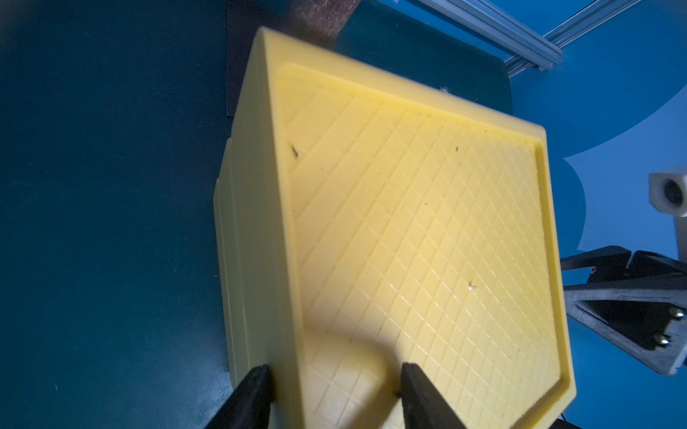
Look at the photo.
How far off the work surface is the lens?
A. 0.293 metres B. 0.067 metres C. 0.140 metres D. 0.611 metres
A
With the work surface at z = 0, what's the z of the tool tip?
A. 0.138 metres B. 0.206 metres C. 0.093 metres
B
